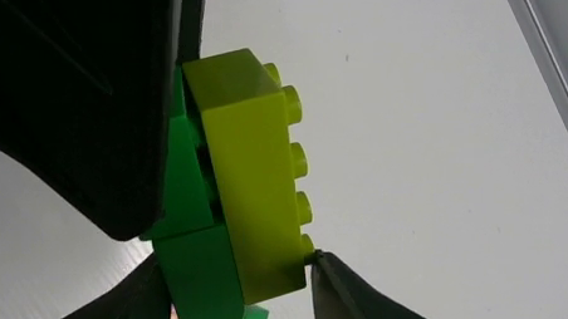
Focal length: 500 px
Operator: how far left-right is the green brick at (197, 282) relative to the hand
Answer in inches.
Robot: Left 0.5 inches.
